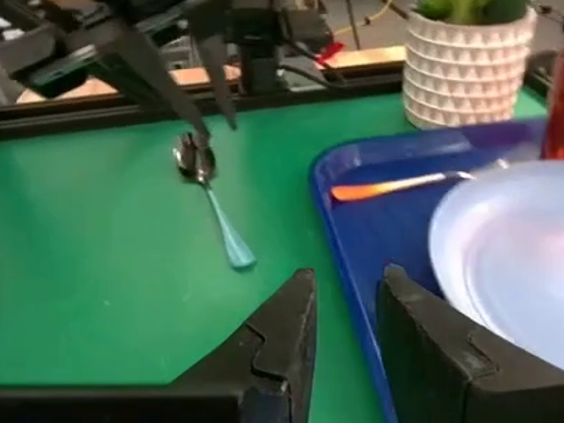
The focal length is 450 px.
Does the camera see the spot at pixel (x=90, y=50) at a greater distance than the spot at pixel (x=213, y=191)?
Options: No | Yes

No

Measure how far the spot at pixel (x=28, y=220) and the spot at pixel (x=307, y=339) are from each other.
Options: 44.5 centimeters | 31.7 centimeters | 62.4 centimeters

44.5 centimeters

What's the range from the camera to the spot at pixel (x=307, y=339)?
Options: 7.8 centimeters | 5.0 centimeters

7.8 centimeters

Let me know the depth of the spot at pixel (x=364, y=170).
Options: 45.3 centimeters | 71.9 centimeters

45.3 centimeters

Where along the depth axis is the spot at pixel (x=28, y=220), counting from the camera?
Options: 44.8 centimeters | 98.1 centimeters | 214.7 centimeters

44.8 centimeters

